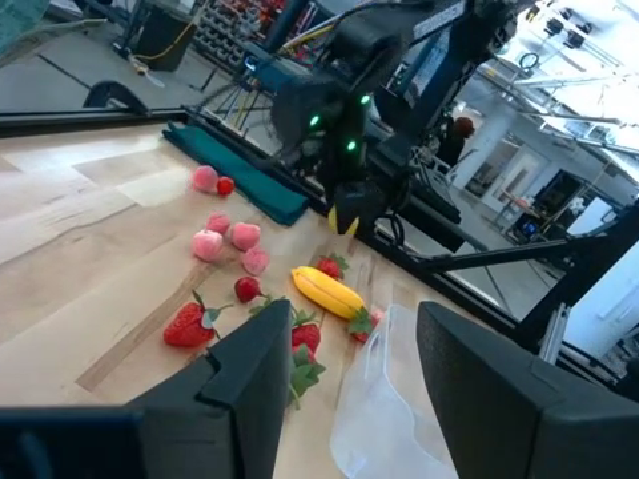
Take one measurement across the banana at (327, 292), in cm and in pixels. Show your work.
Real size ~ 7.4 cm
Edge pixels: (292, 270), (358, 311)
Size in the image = sqrt((358 - 292)**2 + (311 - 270)**2) = 78 px
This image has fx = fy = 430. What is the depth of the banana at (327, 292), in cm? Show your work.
Depth = focal length * real size / size in the image = 430 * 7.4 / 78 = 40.8 cm
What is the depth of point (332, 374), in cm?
33.8
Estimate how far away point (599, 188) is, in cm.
373.3
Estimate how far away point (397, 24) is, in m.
0.456
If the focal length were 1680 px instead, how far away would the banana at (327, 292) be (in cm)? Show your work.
Depth = focal length * real size / size in the image = 1680 * 7.4 / 78 = 159.4 cm
